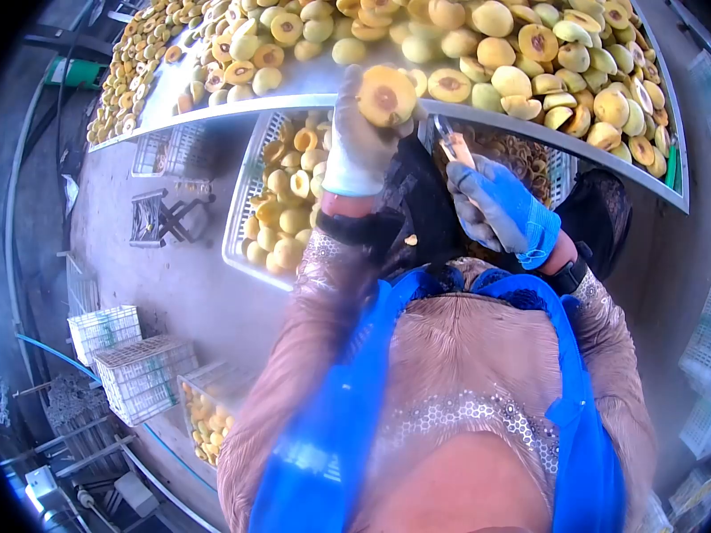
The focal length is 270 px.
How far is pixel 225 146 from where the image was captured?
3.209 ft

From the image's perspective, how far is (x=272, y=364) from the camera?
0.854 feet

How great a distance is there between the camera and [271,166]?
687 mm

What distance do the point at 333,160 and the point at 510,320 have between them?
0.248 meters

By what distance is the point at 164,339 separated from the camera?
4.073 ft

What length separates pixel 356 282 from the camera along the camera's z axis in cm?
35.0

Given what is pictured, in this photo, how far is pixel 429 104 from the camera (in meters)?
0.347

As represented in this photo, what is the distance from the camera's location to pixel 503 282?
257mm

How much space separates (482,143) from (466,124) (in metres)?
0.075

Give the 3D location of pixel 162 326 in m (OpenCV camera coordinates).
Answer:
(-1.202, 0.359, 1.356)

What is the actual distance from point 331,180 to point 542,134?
1.071 feet

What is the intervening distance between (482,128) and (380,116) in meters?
0.499

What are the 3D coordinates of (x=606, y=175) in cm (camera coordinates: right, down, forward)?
(42.3, -16.1, 29.5)

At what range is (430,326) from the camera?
0.807 ft

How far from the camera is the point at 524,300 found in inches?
10.07

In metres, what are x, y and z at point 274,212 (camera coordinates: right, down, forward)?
(-0.198, -0.130, 0.633)
